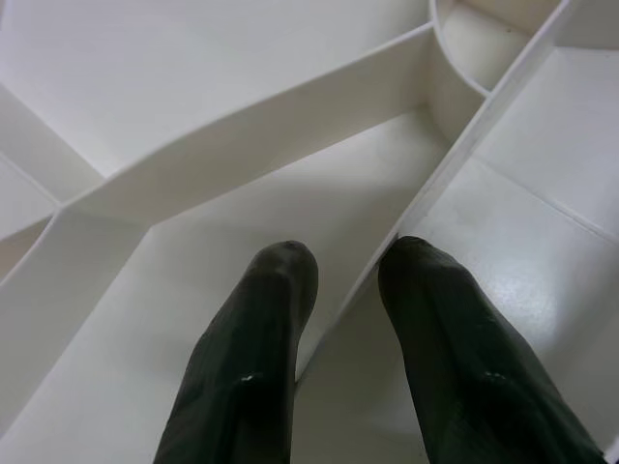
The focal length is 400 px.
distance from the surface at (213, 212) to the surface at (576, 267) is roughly 0.117 m
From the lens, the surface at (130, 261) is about 0.152 m away.
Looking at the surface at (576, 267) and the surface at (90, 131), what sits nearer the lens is the surface at (576, 267).
